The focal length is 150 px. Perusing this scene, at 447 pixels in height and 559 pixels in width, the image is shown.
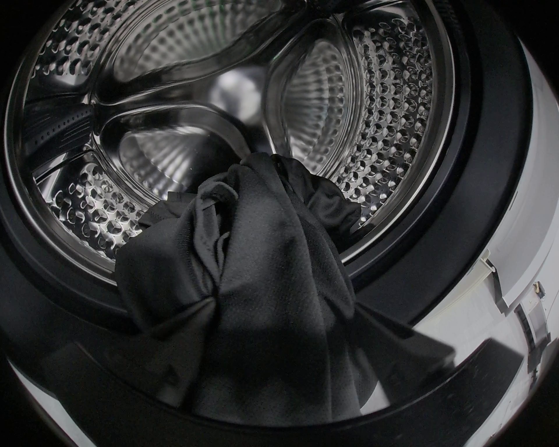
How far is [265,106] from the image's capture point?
193mm

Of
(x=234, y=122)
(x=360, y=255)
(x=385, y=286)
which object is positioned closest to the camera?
(x=385, y=286)

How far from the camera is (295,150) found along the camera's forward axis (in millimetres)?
271

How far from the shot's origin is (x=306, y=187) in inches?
5.80

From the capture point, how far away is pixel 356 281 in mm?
117

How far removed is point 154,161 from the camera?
0.206m

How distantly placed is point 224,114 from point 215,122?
0.061 ft

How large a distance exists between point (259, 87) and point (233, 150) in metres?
0.104

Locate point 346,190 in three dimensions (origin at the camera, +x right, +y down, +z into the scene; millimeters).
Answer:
(134, -64, 277)

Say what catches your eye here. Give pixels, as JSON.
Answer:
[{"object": "black garment", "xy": [262, 302]}, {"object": "drum", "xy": [325, 99]}]

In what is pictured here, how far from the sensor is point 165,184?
23.8 centimetres

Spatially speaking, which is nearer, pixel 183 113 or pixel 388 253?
pixel 388 253

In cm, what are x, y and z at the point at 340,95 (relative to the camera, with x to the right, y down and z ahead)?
(12.3, -25.5, 23.2)

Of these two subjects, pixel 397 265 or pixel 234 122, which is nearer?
pixel 397 265

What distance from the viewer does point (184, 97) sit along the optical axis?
15.3 cm

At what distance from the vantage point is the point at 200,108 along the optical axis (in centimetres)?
16.8

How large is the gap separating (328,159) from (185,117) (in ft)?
0.919

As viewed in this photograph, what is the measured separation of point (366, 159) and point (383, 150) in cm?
3.6
